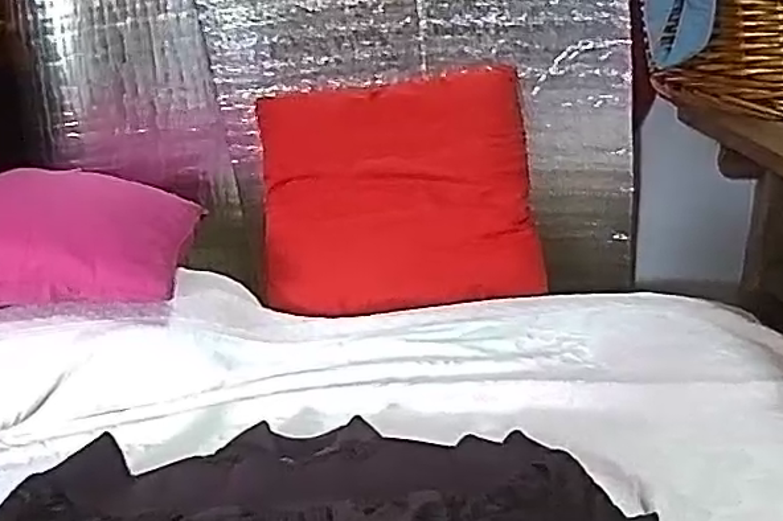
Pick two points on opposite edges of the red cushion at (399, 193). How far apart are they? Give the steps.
Physical span ≈ 39.5 cm
Edges: (263, 209), (529, 178)
Span in the image = sqrt((529 - 263)^2 + (209 - 178)^2) = 268 px
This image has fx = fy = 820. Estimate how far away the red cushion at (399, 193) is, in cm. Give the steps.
Distance from the camera = focal length * physical span / span in the image = 820 * 39.5 / 268 = 120.9 cm
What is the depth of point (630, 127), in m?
1.172
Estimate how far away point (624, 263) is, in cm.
128.8
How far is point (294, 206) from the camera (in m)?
1.179
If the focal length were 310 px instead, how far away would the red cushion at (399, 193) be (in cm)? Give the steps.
Distance from the camera = focal length * physical span / span in the image = 310 * 39.5 / 268 = 45.7 cm
